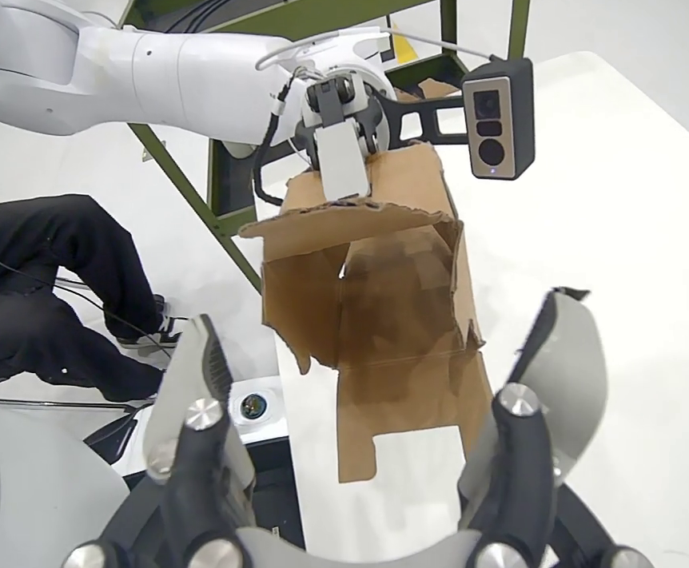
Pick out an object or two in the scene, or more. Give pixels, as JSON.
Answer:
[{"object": "carton", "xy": [376, 285]}]

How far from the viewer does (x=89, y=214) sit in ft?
2.889

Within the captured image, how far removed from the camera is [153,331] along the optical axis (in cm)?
111.1

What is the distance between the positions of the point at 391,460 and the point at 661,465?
245mm

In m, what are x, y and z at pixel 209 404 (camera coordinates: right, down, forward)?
(-0.032, 0.028, 0.090)

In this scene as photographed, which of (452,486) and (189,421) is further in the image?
(452,486)

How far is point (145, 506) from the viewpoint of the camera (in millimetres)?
74

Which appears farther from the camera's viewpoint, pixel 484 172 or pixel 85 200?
pixel 85 200

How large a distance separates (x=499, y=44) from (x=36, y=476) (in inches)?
85.48

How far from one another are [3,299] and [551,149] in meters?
0.979

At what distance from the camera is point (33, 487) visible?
0.863ft

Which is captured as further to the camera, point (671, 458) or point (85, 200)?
point (85, 200)

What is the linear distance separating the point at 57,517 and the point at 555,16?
2.475 meters

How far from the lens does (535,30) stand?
5.826 feet

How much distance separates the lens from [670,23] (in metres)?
1.576

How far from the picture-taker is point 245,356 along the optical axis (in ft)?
3.805

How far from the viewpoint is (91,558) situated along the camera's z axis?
6.6cm

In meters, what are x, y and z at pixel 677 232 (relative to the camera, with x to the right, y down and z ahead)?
(0.378, -0.061, 0.401)
